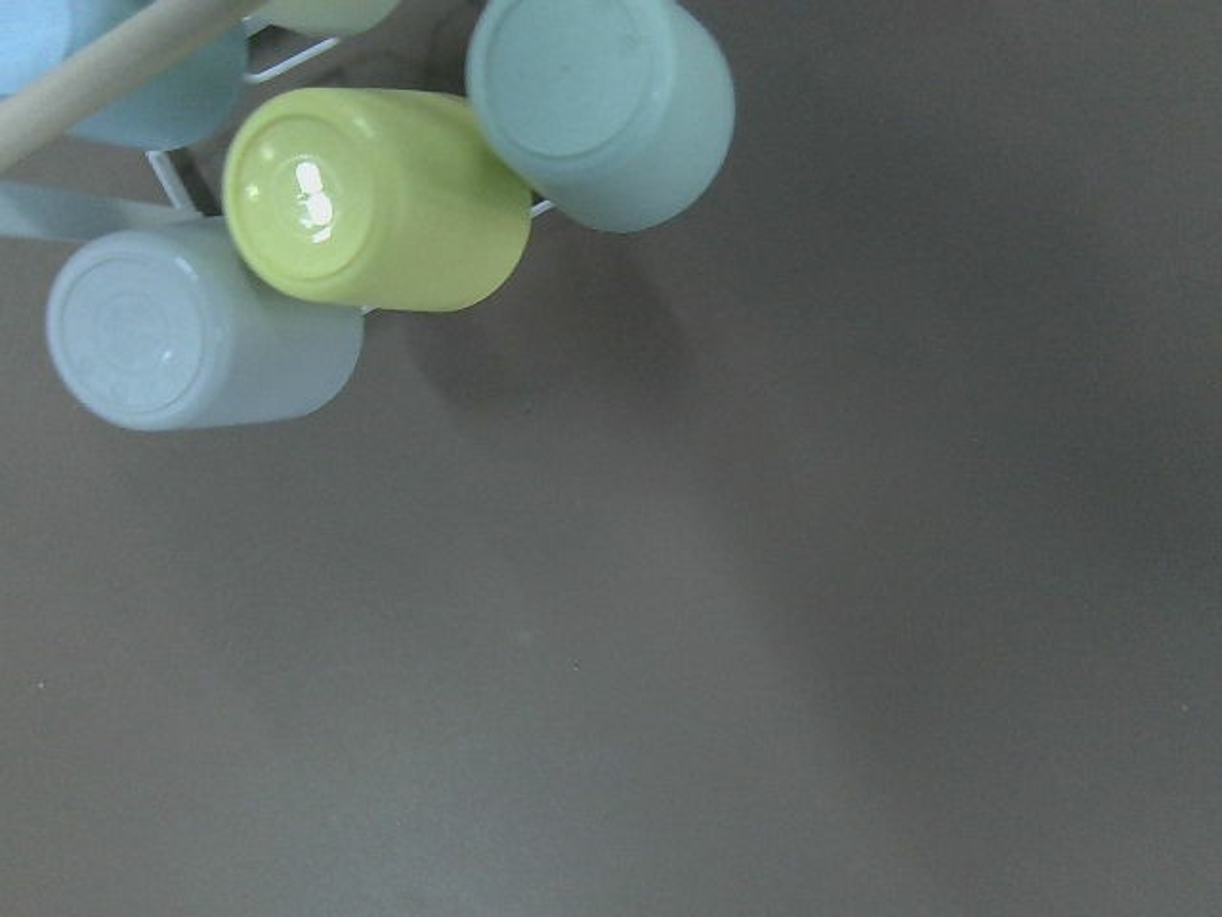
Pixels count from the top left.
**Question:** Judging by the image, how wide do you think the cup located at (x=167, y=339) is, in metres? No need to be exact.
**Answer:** 0.06 m or so.

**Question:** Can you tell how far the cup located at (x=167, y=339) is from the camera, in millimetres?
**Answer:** About 254 mm from the camera.

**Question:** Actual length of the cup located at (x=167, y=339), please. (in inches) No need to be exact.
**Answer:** I make the cup located at (x=167, y=339) about 4 in.

